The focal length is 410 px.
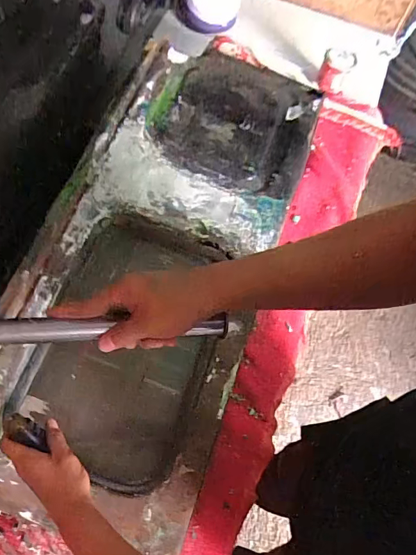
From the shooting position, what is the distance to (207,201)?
837mm

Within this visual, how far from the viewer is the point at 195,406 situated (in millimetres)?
606

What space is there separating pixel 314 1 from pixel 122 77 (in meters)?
0.674

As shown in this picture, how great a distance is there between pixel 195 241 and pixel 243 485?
0.427 metres

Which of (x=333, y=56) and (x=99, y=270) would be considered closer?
(x=99, y=270)

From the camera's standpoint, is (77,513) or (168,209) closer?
(77,513)

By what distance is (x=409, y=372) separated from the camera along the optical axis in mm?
1598

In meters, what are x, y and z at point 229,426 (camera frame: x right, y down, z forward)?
(0.036, 0.250, 0.651)

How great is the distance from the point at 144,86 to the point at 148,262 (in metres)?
0.394

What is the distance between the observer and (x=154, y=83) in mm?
976

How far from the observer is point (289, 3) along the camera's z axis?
4.489ft

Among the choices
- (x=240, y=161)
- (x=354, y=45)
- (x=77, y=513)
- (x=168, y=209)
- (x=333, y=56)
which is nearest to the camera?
(x=77, y=513)

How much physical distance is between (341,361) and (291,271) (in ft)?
4.214

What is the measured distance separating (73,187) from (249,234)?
12.49 inches

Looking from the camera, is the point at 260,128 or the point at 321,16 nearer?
the point at 260,128

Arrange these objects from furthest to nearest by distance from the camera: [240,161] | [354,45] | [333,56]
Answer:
[354,45] → [333,56] → [240,161]

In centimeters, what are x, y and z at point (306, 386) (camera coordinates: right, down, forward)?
(34.9, 41.3, 150.2)

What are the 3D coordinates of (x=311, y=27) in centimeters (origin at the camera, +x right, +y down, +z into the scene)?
(23.1, -55.9, 136.0)

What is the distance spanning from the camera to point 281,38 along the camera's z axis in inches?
52.16

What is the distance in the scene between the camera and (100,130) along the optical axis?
0.860m

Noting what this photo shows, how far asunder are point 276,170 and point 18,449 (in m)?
0.711

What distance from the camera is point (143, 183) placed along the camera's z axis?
82.6cm

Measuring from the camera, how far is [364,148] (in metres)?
1.117
